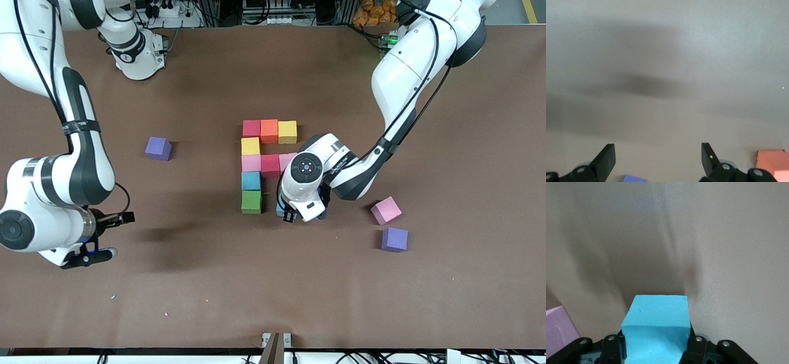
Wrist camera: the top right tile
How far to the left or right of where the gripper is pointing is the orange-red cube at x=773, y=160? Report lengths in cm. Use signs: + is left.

-24

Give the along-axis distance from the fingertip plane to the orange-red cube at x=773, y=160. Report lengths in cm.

14

